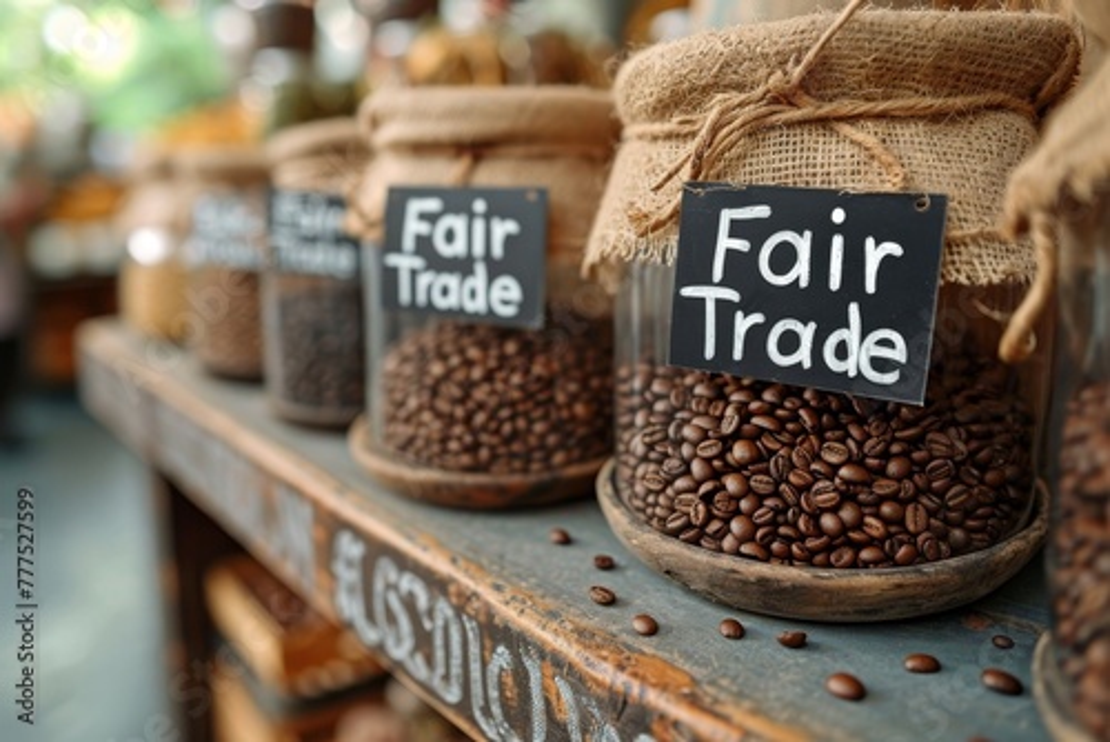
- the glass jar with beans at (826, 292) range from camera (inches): 17.0
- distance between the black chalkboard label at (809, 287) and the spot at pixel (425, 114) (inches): 8.3
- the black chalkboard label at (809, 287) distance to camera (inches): 17.1
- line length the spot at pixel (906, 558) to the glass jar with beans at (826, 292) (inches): 3.6
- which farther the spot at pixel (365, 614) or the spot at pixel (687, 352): spot at pixel (365, 614)
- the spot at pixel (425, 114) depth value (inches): 22.3
